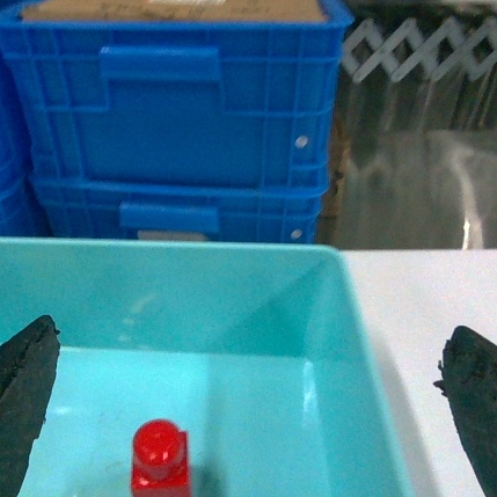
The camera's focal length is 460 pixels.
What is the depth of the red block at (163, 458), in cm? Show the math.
Real span ≈ 3.1 cm
Endpoints: (132, 458), (188, 458)
Span in the image = 188 − 132 = 56 px
Depth = focal length × real span ÷ span in the image = 460 × 3.1 ÷ 56 = 25.5 cm
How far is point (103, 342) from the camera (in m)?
0.362
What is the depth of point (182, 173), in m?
0.474
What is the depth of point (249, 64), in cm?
40.3
